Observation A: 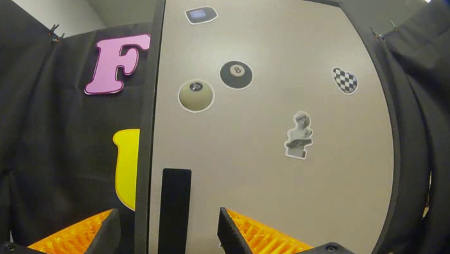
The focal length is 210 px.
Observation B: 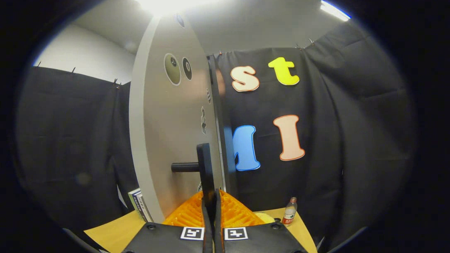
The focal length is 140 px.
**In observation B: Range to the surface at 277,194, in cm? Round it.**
Roughly 78 cm.

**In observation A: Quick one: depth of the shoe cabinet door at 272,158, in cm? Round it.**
Roughly 25 cm.

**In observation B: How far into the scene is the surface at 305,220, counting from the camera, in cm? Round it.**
Roughly 70 cm.

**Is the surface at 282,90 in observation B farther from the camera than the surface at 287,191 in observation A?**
Yes.

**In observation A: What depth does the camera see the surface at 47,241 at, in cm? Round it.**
Roughly 6 cm.

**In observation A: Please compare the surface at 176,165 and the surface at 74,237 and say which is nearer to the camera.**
The surface at 74,237.

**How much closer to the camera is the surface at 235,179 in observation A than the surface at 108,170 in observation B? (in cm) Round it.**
45 cm.

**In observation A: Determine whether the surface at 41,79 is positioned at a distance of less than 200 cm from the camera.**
Yes.

